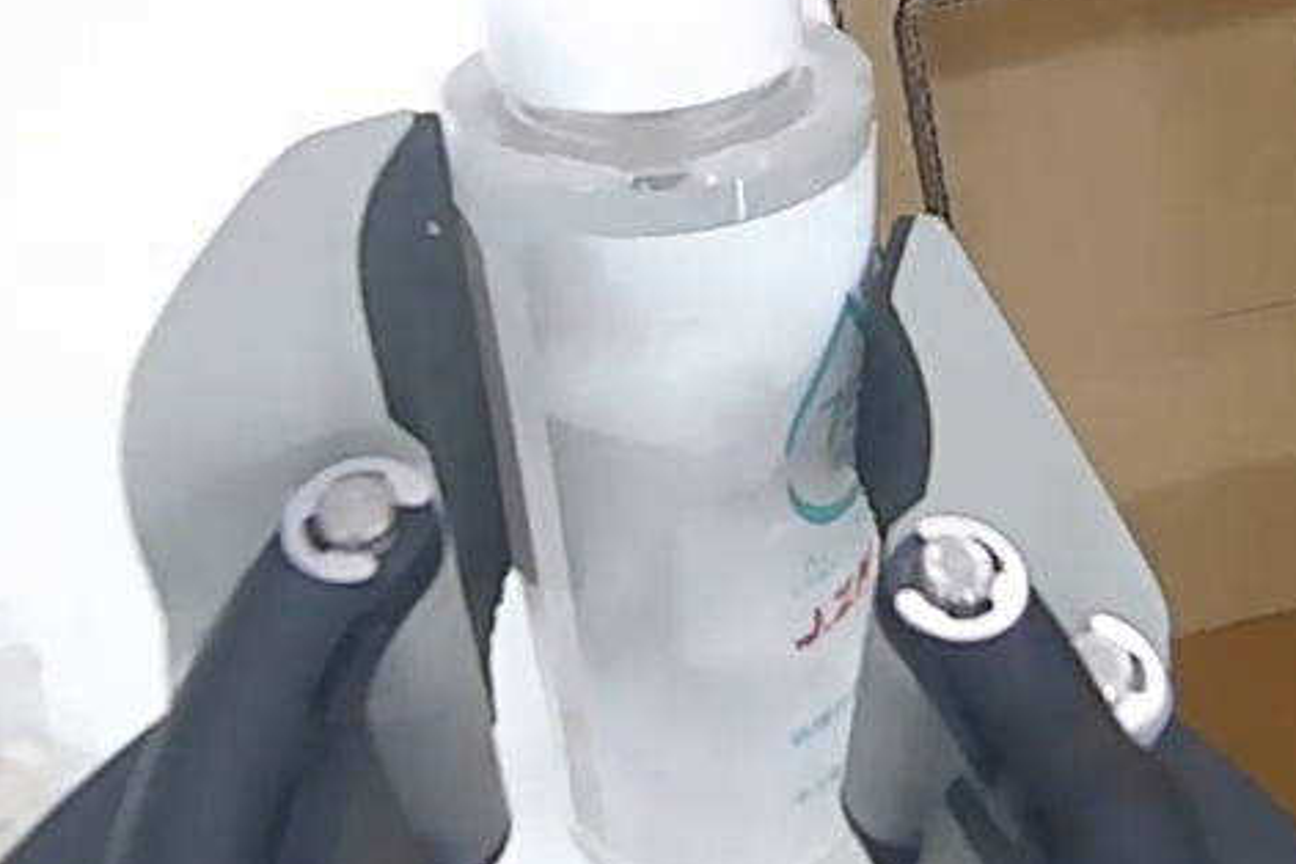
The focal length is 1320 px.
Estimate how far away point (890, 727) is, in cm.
8.9
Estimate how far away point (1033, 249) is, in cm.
44.5
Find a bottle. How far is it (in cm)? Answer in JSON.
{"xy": [653, 136], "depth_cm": 10.3}
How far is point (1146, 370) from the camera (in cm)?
45.0
